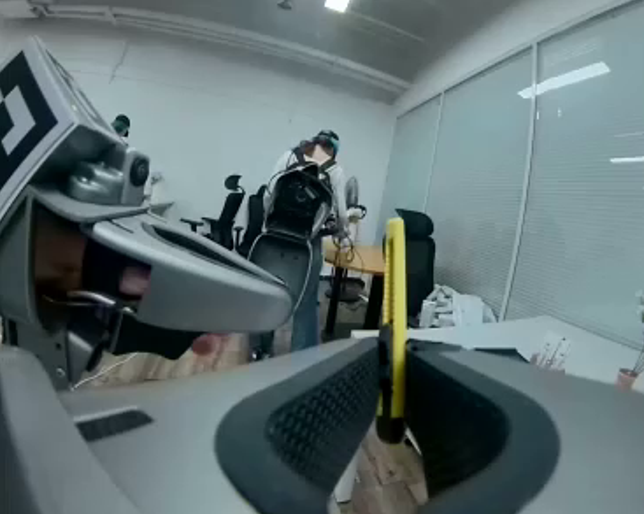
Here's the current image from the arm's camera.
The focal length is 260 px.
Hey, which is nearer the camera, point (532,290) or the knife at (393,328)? knife at (393,328)
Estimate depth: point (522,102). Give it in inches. 45.0
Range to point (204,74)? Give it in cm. 288.9
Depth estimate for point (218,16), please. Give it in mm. 2322
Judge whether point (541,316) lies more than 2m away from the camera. nope
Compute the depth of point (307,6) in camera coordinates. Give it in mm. 2269
